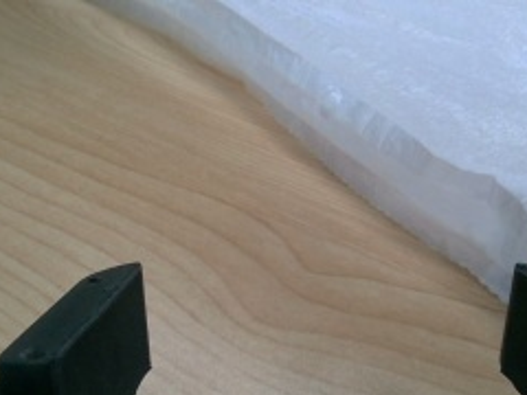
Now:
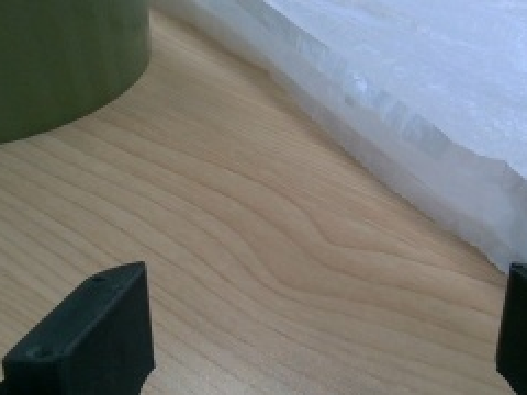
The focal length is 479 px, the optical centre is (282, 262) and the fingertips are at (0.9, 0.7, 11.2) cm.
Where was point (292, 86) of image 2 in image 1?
[267, 98]
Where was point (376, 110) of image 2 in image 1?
[353, 123]
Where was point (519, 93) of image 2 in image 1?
[508, 91]
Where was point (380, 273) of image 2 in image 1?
[363, 302]
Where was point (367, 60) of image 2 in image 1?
[344, 66]
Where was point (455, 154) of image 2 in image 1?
[438, 169]
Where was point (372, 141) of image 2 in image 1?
[351, 155]
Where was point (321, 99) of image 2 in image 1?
[297, 112]
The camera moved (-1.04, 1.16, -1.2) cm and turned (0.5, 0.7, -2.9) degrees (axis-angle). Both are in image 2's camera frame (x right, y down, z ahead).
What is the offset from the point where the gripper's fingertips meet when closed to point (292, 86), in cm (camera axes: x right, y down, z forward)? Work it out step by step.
Same point in image 1: (267, 98)
Lens distortion: small
Without the rotation = (267, 98) rotated by (-0.5, -0.7, 2.9) degrees = (269, 102)
Disparity in x = 269 - 292 = -23 px
Pixels from centre = 269 - 282 = -13 px
Depth = (focal length · move right - pixels from centre · move ahead) / disparity = (479 · (-1.04) - (-13) · (-1.2)) / (-23) = (-498.16 - 15.6) / (-23) = -513.76 / (-23) = 22.3 cm
Right of the camera = (x - centre x) · depth / focal length = (292 - 282) · 22.3 / 479 = 0.5 cm
Down from the camera = (y - centre y) · depth / focal length = (86 - 262) · 22.3 / 479 = -8.2 cm
Offset = (right, down, depth) - fingertips = (0.5, -8.2, 22.3) - (0.9, 0.7, 11.2) = (-0.4, -8.9, 11.1) cm
If I closed now, would that point be between the fingertips? no
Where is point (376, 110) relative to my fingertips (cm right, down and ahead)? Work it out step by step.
Same point in image 1: (353, 123)
Lens distortion: small
Without the rotation = (353, 123) rotated by (-0.5, -0.7, 2.9) degrees = (354, 131)
Disparity in x = 354 - 376 = -22 px
Pixels from centre = 354 - 282 = 72 px
Depth = (focal length · move right - pixels from centre · move ahead) / disparity = (479 · (-1.04) - 72 · (-1.2)) / (-22) = (-498.16 - (-86.4)) / (-22) = -411.76 / (-22) = 18.7 cm
Right of the camera = (x - centre x) · depth / focal length = (376 - 282) · 18.7 / 479 = 3.7 cm
Down from the camera = (y - centre y) · depth / focal length = (110 - 262) · 18.7 / 479 = -5.9 cm
Offset = (right, down, depth) - fingertips = (3.7, -5.9, 18.7) - (0.9, 0.7, 11.2) = (2.8, -6.6, 7.5) cm
If I closed now, would that point be between the fingertips? no
